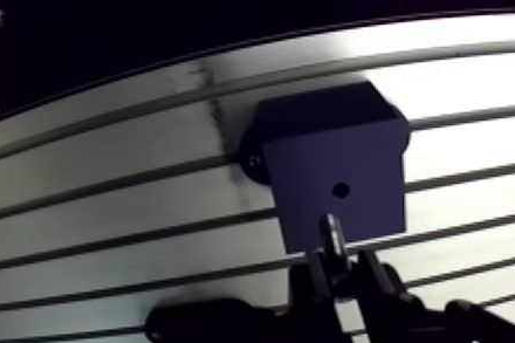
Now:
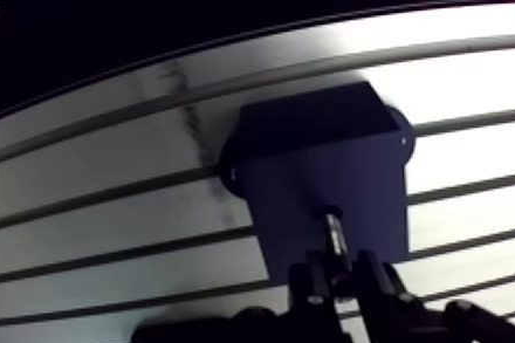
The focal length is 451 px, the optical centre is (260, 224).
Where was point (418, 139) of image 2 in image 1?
[413, 133]
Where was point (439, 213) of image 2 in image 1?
[433, 201]
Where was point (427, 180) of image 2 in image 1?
[422, 170]
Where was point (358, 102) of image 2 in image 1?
[362, 98]
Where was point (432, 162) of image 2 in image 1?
[426, 153]
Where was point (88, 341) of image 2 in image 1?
[104, 323]
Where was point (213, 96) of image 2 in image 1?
[235, 92]
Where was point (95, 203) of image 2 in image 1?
[122, 187]
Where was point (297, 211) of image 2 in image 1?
[312, 188]
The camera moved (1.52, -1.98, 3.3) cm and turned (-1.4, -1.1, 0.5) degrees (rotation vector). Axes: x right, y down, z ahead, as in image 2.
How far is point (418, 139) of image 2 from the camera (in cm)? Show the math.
Match in image 1: (413, 133)
Lens distortion: too large to triangulate
Depth: about 26.2 cm
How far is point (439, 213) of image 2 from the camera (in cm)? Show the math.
Match in image 1: (433, 201)
Lens distortion: too large to triangulate
Depth: about 29.4 cm
